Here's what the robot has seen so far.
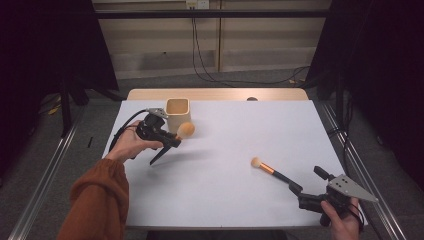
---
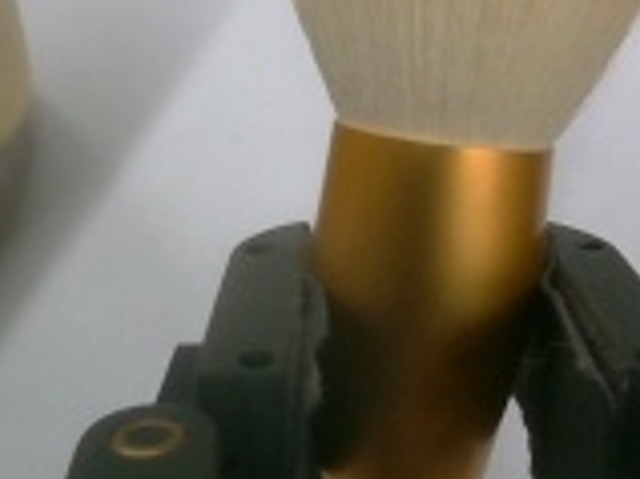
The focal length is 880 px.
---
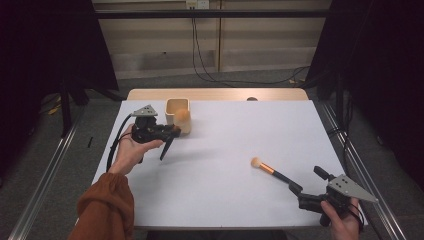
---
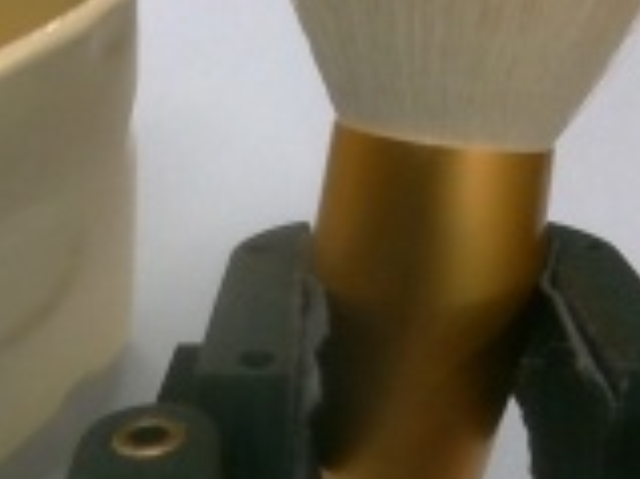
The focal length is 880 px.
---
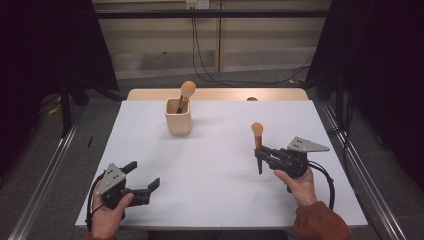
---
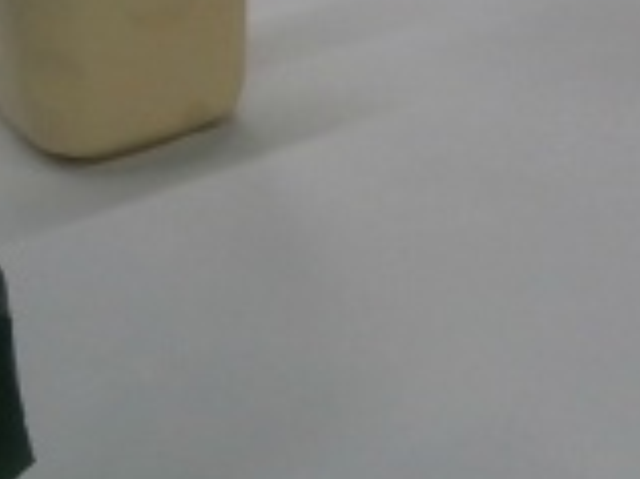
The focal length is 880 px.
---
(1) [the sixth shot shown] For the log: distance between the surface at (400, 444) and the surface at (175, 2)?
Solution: Roughly 16 centimetres.
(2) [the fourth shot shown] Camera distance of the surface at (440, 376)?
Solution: Roughly 8 centimetres.
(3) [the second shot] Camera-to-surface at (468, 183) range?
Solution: Roughly 8 centimetres.
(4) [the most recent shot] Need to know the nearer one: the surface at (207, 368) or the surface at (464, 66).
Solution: The surface at (207, 368).
